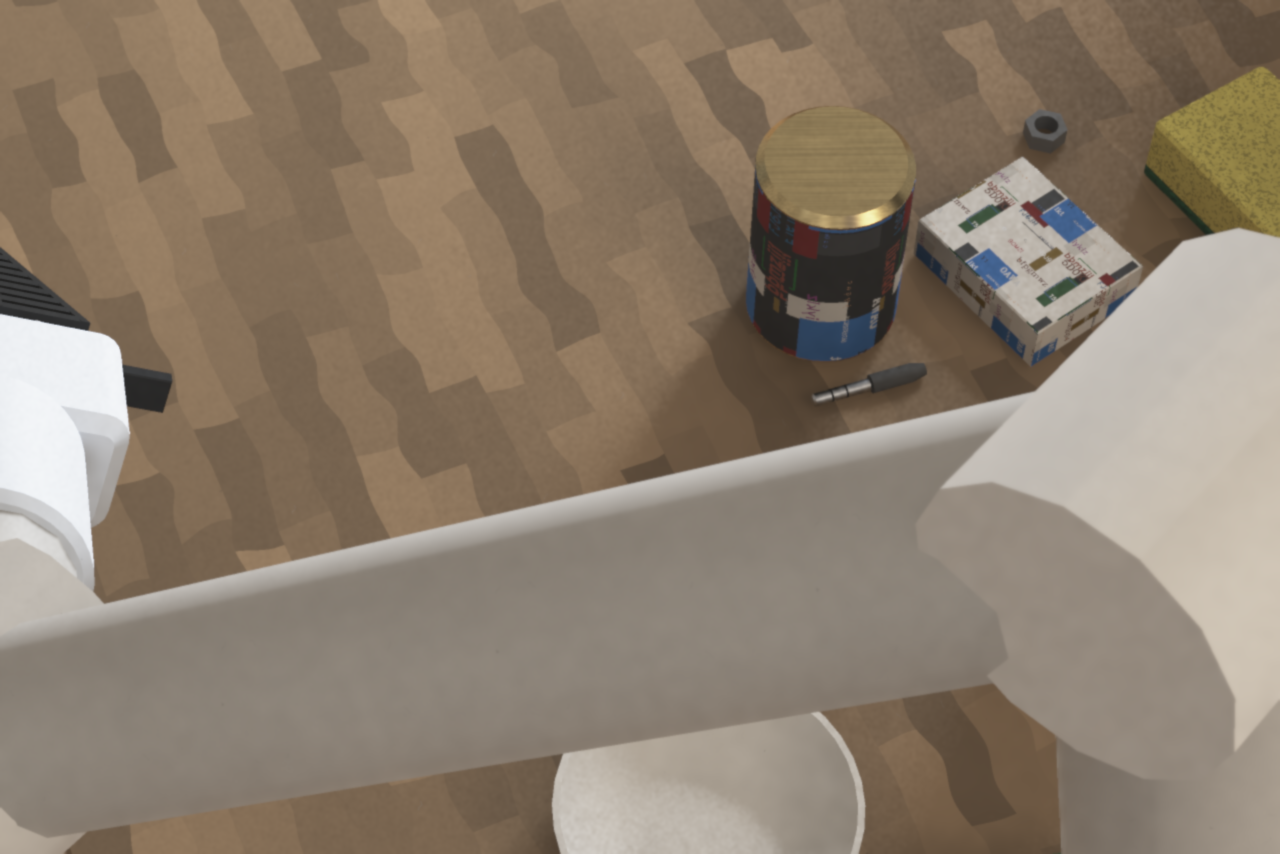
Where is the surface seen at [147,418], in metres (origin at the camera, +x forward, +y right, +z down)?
(1.275, -0.235, -0.004)

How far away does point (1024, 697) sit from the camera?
20.89 inches

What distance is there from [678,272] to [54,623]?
0.687 m

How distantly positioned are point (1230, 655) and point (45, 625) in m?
0.325

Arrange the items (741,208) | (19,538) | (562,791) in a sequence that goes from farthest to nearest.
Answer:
(741,208) > (562,791) > (19,538)

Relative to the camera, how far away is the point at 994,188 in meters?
1.326

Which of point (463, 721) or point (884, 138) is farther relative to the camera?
point (884, 138)

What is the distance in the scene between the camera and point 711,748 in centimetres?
116.9

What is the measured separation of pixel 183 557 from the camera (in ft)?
4.037

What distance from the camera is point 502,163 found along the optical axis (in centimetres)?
136.8

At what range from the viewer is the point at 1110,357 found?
0.505 m

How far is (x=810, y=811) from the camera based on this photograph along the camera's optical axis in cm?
114.9

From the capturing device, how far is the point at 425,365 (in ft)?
4.247

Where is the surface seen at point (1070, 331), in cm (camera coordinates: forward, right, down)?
(129.8, 20.9, -4.6)

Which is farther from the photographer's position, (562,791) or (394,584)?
(562,791)

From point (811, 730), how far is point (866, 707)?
45mm

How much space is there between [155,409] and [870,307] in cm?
46.1
